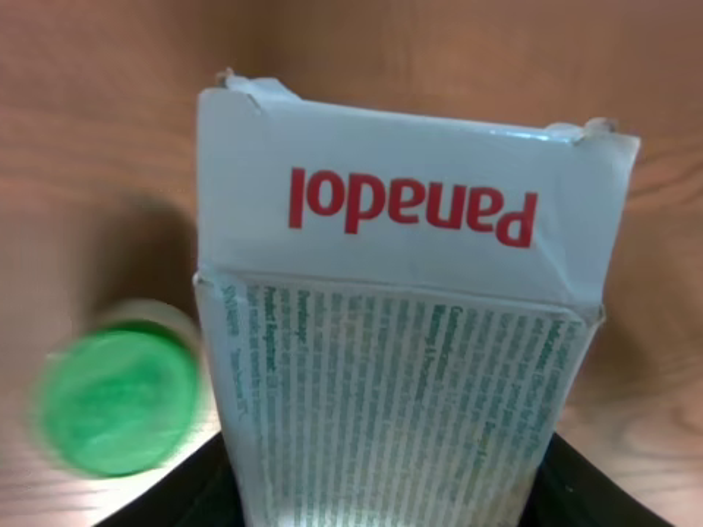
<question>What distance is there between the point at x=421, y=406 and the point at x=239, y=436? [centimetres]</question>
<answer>2.7</answer>
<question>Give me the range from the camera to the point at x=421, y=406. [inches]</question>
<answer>2.7</answer>
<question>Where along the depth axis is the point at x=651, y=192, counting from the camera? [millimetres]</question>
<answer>381</answer>
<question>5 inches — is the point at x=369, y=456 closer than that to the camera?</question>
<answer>yes</answer>
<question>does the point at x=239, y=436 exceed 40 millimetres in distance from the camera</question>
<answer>yes</answer>
